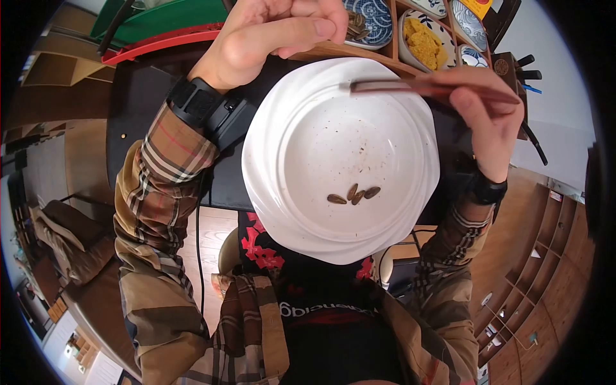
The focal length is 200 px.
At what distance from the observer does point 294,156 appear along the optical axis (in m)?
0.209

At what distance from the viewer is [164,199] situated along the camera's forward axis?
0.165 m

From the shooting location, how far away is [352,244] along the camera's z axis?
0.693ft

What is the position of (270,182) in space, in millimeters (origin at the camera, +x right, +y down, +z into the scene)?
(-28, -9, 182)

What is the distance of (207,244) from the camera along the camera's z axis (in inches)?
40.38

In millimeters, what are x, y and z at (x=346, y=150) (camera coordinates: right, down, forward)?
(52, -47, 214)

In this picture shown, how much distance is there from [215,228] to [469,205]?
112.1cm

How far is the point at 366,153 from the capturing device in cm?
21.7

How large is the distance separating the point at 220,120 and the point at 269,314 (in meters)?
0.238

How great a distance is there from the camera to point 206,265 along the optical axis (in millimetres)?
1070

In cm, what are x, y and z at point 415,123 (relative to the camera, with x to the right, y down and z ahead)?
(12.4, -7.4, 17.7)

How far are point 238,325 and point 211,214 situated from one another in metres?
0.928

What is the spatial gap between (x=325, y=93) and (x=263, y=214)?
5.12 inches

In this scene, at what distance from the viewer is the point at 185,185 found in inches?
6.91

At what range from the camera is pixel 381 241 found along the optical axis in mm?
214

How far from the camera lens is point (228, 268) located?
0.497m
